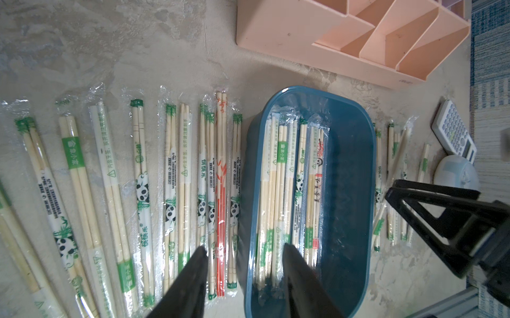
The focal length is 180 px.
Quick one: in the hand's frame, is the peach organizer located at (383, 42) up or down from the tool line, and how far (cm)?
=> The gripper's vertical error to the peach organizer located at (383, 42), expressed in its own frame, is 10.9 cm up.
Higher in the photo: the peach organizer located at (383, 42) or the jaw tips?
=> The peach organizer located at (383, 42) is higher in the photo.
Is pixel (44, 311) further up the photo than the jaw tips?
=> No.
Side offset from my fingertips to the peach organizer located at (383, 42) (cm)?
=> 21.0 cm right to line up with the peach organizer located at (383, 42).
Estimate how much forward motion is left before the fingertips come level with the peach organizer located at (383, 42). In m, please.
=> About 0.256 m, forward only.
